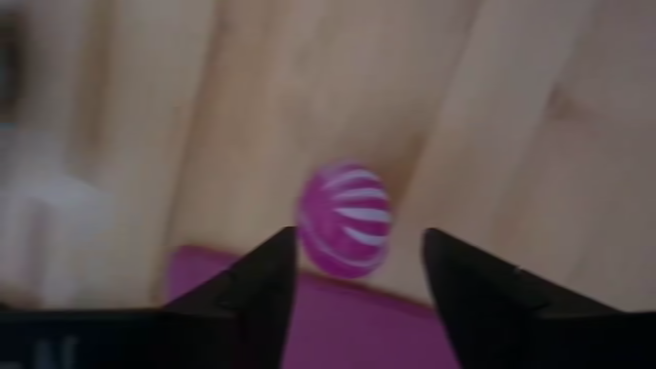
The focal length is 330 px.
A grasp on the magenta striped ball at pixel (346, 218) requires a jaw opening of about 0.046 meters.
